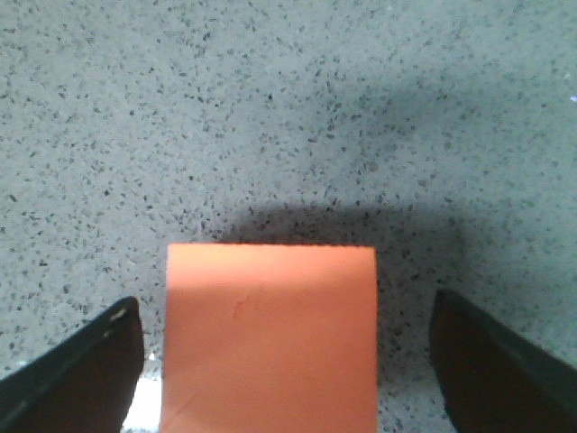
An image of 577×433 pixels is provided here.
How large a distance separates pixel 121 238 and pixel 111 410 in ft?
0.326

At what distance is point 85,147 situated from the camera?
191mm

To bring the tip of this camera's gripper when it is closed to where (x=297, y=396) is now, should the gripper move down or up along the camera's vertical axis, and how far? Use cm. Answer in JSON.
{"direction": "down", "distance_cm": 2.0}

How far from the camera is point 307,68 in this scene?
200 millimetres

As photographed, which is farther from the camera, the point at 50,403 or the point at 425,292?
the point at 425,292

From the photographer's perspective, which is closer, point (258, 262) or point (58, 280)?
point (258, 262)

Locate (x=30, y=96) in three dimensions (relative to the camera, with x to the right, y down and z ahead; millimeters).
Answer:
(-110, -47, 193)

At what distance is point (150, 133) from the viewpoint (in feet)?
0.632

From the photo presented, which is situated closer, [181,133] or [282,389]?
[282,389]

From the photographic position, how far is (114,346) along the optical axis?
97mm

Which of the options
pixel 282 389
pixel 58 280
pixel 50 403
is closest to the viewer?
pixel 50 403

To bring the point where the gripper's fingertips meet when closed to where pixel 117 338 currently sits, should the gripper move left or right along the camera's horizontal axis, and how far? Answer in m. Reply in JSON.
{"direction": "left", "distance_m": 0.040}

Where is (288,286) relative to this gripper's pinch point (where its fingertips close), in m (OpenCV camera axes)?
(-0.002, -0.009, 0.009)

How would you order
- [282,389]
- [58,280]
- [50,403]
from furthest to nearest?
[58,280] → [282,389] → [50,403]

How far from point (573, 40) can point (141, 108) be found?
0.656 ft

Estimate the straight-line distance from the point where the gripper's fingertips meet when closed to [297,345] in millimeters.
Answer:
9

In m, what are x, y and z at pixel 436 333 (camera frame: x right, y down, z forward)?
(0.039, 0.032, 0.114)

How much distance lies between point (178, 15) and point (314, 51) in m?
0.063

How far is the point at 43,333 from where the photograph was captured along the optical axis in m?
0.179

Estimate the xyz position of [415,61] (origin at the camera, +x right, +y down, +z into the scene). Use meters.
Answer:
(0.059, -0.065, 0.203)

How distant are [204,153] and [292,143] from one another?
39 millimetres

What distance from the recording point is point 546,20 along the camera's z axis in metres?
0.208

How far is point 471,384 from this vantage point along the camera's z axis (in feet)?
0.315

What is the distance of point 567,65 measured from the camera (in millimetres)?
205

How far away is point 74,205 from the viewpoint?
18.7 centimetres

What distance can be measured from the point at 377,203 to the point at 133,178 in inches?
4.12

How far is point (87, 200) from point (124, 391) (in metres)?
0.106
